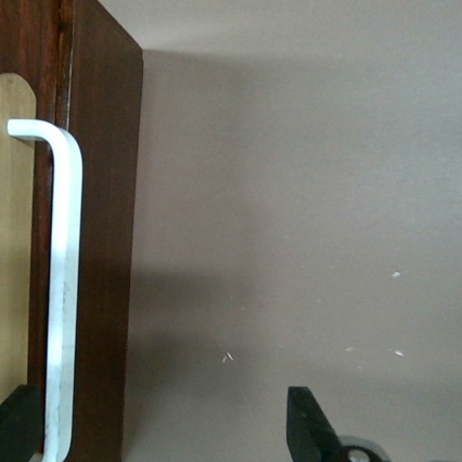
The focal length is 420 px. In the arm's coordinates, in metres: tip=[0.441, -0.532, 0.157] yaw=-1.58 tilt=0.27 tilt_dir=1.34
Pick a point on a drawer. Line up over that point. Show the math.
Drawer: at (3, 279)
Going straight down, the gripper lands at: (232, 323)
Gap right in the picture ≈ -0.078 m
Gap up in the picture ≈ 0.049 m
Picture right, in the arm's axes = (cos(yaw), sin(yaw)) = (cos(-1.58), sin(-1.58)) = (-0.009, -1.000)
Picture up, in the arm's axes = (-sin(yaw), cos(yaw)) = (1.000, -0.009)
Move = gap right * picture right + gap up * picture up = -0.078 * (-0.009, -1.000) + 0.049 * (1.000, -0.009) = (0.050, 0.078) m
Goal = tip + move = (0.441, -0.532) + (0.050, 0.078) = (0.491, -0.454) m
Length of the move = sqrt(0.050^2 + 0.078^2) = 0.093 m
Lined up already (within 0.02 m)? 0.093 >= 0.02, so no
